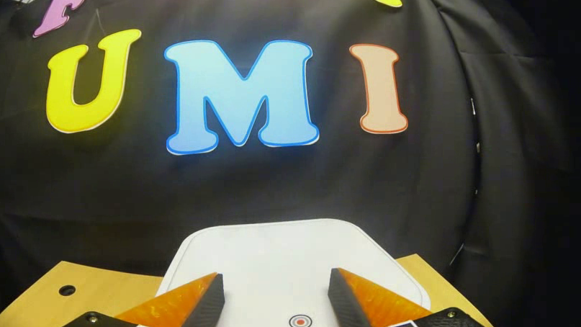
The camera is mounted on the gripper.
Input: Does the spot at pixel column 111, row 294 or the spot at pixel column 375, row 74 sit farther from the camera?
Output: the spot at pixel column 375, row 74
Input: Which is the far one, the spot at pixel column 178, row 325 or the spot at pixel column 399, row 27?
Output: the spot at pixel column 399, row 27
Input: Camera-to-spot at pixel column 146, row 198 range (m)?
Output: about 0.440 metres
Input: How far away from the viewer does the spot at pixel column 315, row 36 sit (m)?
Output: about 0.490 metres
